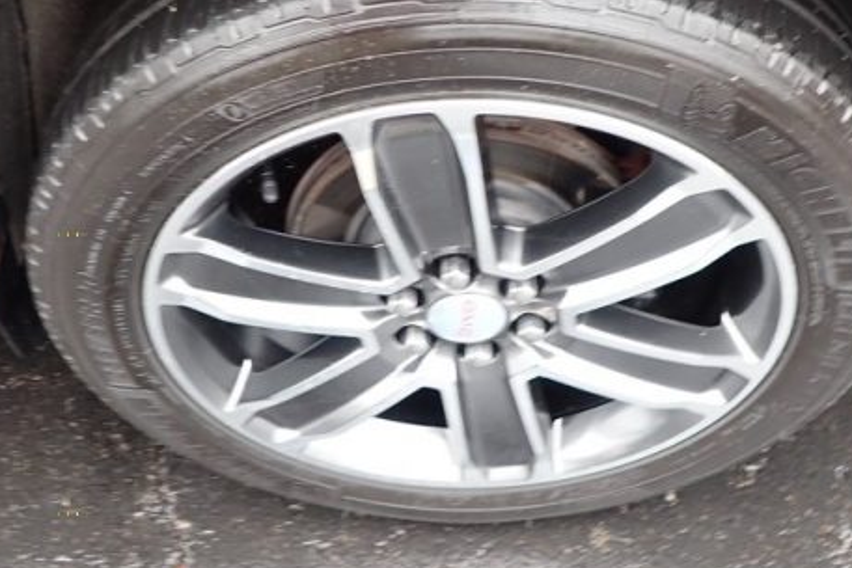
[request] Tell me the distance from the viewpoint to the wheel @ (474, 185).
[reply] 183cm
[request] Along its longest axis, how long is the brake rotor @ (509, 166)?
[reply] 30cm
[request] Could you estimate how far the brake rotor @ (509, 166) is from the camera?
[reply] 197cm
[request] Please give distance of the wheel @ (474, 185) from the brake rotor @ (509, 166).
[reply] 14cm
